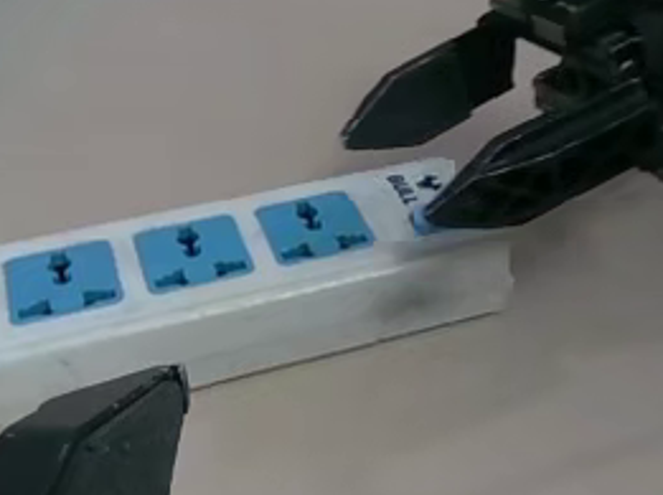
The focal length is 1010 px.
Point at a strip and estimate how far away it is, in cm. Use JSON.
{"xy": [224, 285], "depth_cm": 31.3}
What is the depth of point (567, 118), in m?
0.311
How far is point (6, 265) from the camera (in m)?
0.318
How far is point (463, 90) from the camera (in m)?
0.365
